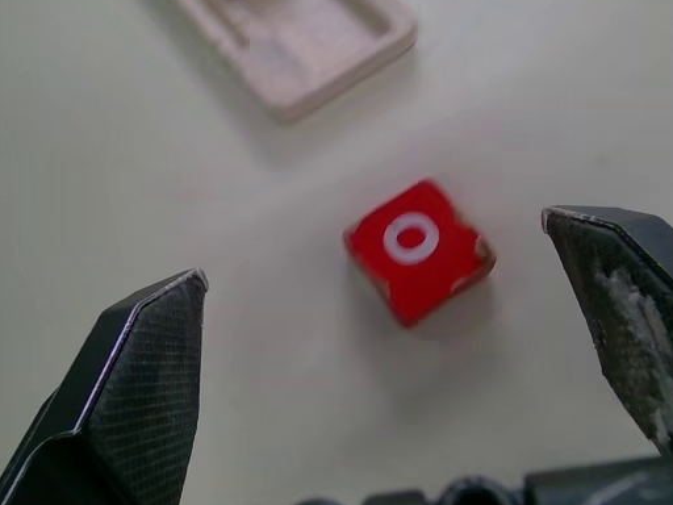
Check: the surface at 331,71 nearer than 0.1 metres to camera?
no
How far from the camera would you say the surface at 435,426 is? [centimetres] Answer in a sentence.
The surface at 435,426 appears at a camera distance of 12.6 centimetres.
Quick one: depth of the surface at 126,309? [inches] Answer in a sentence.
The surface at 126,309 sits 3.0 inches from the camera.
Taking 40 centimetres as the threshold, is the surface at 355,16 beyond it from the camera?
no
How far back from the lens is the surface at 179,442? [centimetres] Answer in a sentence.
The surface at 179,442 lies at roughly 8.1 centimetres from the camera.
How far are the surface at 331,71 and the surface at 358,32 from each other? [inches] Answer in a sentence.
distance from the surface at 331,71 to the surface at 358,32 is roughly 0.8 inches
